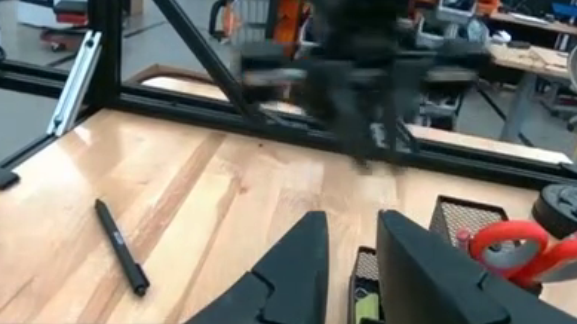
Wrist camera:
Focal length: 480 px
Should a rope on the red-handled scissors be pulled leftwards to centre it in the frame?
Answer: Yes.
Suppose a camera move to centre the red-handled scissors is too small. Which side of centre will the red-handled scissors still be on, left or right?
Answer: Right.
